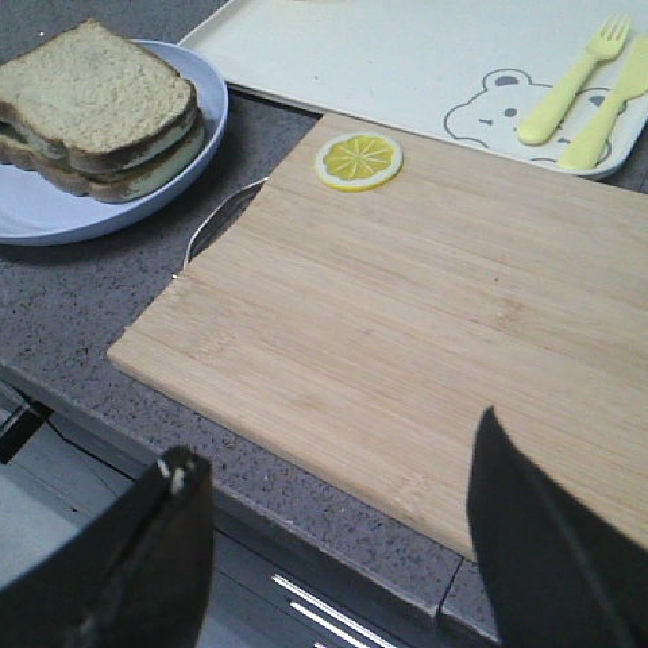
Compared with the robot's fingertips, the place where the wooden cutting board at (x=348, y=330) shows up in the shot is higher.
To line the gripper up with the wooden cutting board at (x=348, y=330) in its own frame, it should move 1.0 centimetres right and 6.6 centimetres down.
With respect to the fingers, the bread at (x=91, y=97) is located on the left.
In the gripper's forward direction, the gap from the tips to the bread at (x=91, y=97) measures 38.3 centimetres.
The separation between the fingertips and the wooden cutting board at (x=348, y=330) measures 24.3 centimetres.
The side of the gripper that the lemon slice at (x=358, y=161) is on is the right.
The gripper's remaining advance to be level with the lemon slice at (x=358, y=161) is 34.7 centimetres.
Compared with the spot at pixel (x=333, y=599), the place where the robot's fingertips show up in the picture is higher.
